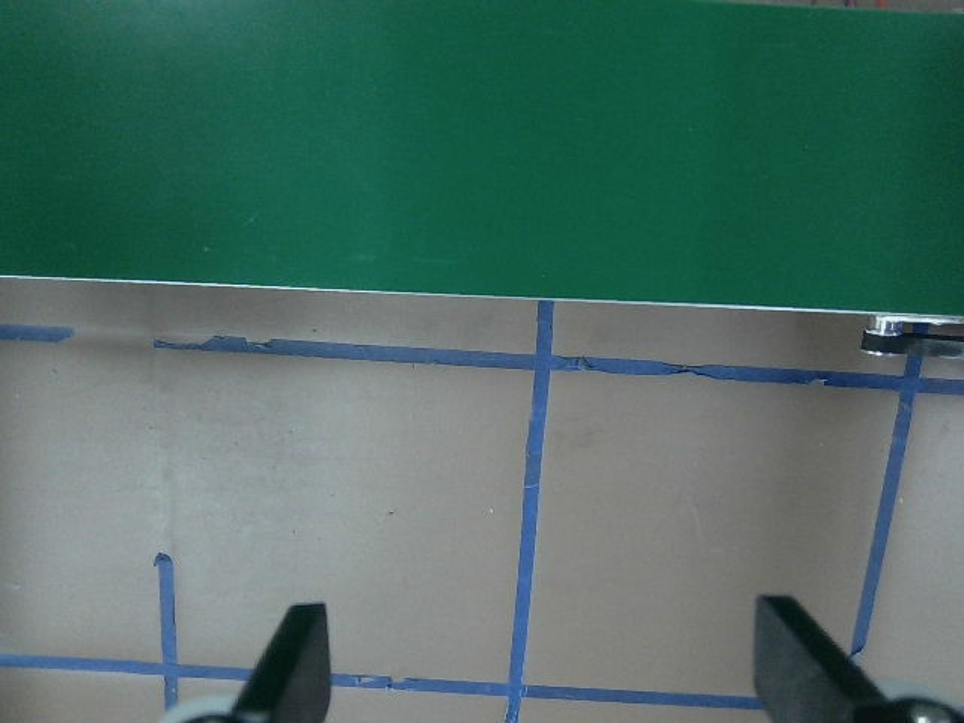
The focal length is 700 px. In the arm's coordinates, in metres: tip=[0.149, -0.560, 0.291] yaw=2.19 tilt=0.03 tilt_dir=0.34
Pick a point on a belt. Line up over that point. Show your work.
Belt: at (482, 136)
Spot straight below the gripper: (508, 386)
Error right in the picture ~ -0.013 m
Error up in the picture ~ 0.142 m
Picture right, in the arm's axes = (cos(yaw), sin(yaw)) = (cos(2.19), sin(2.19)) = (-0.580, 0.814)
Picture up, in the arm's axes = (-sin(yaw), cos(yaw)) = (-0.814, -0.580)
Move = error right * picture right + error up * picture up = -0.013 * (-0.580, 0.814) + 0.142 * (-0.814, -0.580) = (-0.108, -0.093) m
Target = tip + move = (0.149, -0.560) + (-0.108, -0.093) = (0.041, -0.653) m
Distance to move = sqrt((-0.108)**2 + (-0.093)**2) = 0.143 m
Lined up before moving (within 0.02 m)? 0.143 >= 0.02, so no
